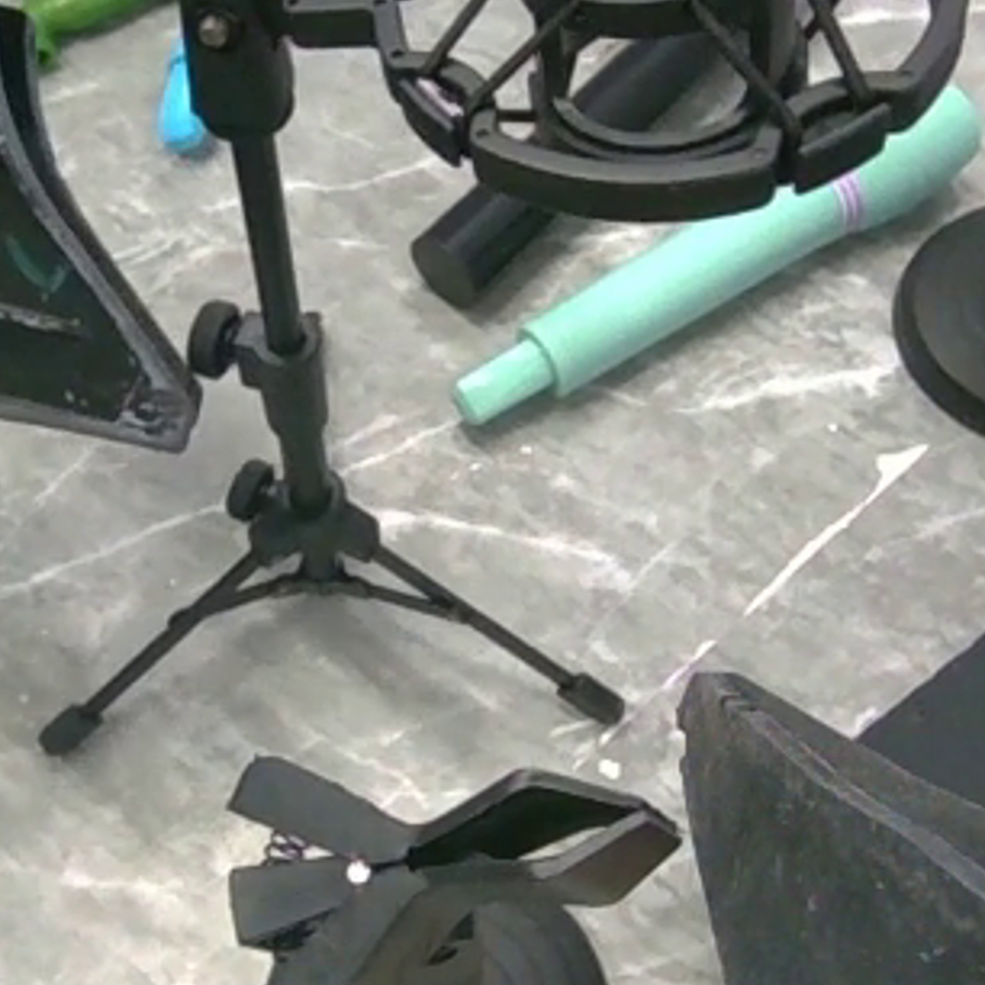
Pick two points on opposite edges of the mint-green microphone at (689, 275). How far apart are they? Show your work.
Real size ≈ 23.9 cm
Endpoints: (457, 401), (981, 119)
Size in pixels = √((981 - 457)² + (401 - 119)²) = 595 px
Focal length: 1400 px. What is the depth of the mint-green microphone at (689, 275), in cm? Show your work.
Distance = focal length × real size / size in pixels = 1400 × 23.9 / 595 = 56.2 cm
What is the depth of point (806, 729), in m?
0.12
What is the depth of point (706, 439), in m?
0.53
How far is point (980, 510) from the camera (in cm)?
50.8
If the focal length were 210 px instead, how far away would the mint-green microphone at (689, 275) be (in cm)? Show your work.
Distance = focal length × real size / size in pixels = 210 × 23.9 / 595 = 8.4 cm
